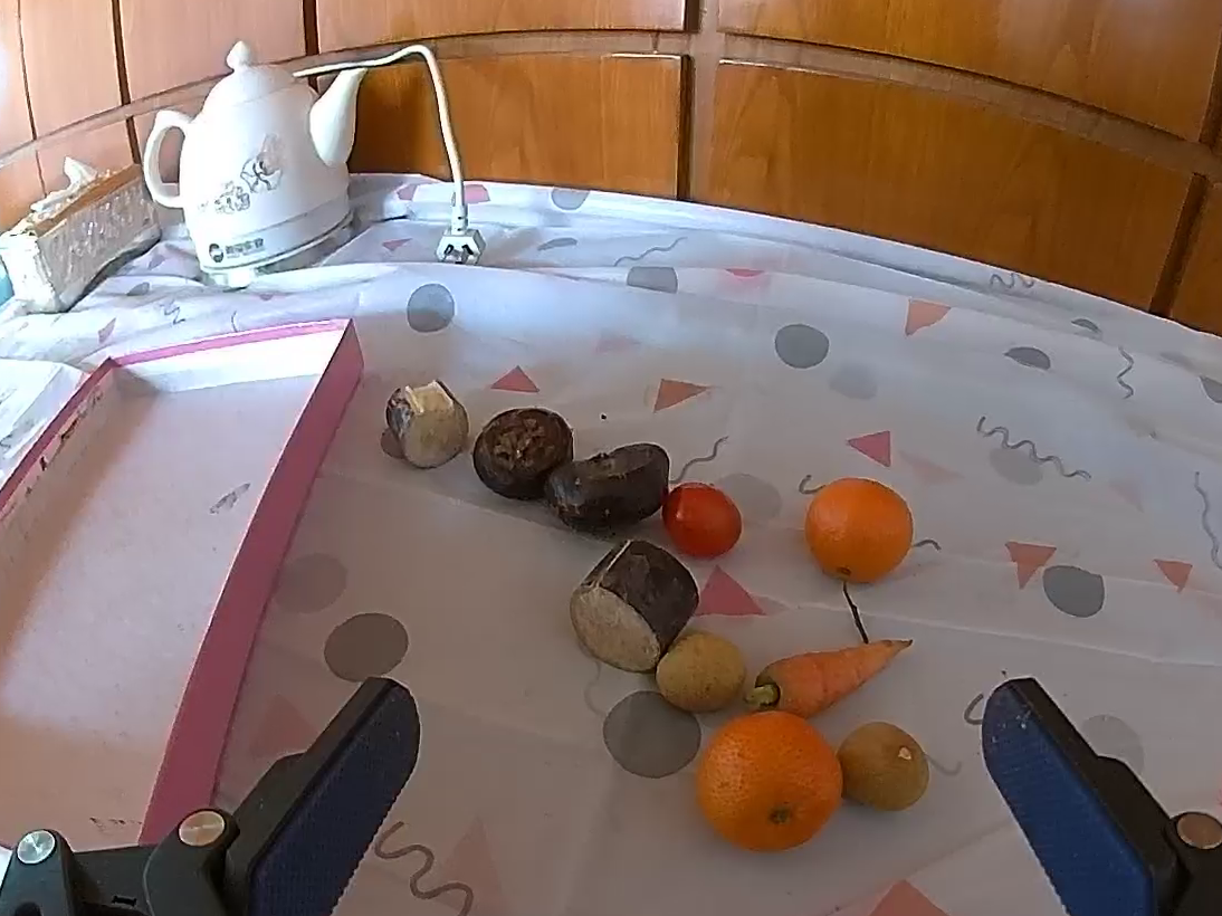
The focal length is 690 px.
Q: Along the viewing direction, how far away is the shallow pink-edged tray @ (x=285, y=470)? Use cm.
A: Looks like 24.5 cm.
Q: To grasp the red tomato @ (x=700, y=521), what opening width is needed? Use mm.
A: 31 mm wide.
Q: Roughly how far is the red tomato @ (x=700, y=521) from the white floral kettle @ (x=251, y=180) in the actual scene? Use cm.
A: 44.8 cm or so.
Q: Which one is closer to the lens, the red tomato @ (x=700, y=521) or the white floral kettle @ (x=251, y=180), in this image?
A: That's the red tomato.
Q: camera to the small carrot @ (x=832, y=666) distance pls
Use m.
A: Looks like 0.214 m.
